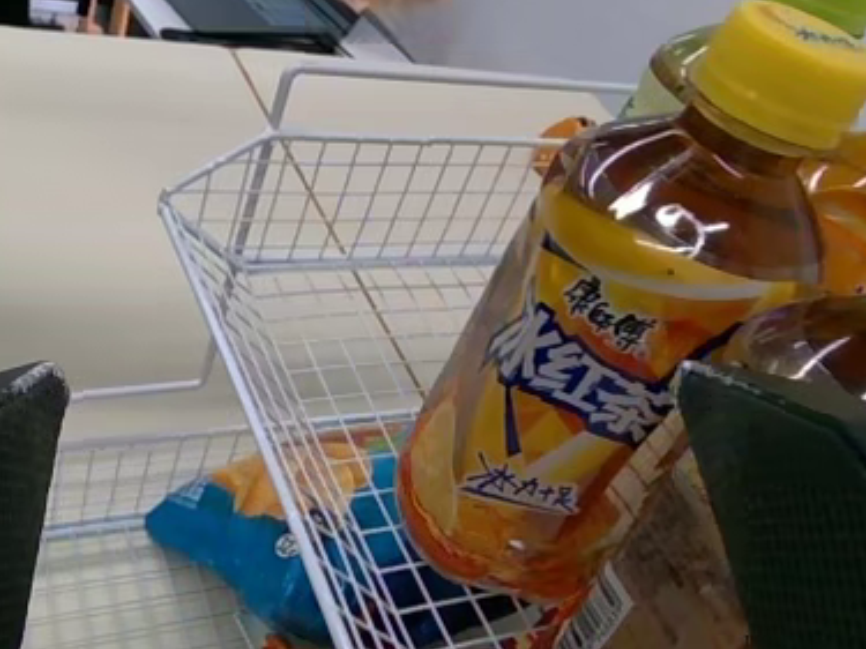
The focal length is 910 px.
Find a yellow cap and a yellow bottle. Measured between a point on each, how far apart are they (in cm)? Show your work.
Yellow cap: at (779, 70), depth ≈ 15.8 cm
Yellow bottle: at (670, 227), depth ≈ 16.8 cm
Offset across the image ≈ 3.1 cm
Depth offset = 16.8 - 15.8 = 1.0 cm
Straight-line distance = √(offset across the image² + depth offset²) = √(3.1² + 1.0²) = 3.3 cm
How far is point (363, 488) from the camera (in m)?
0.303
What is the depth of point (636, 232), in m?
0.169
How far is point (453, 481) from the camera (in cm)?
21.8
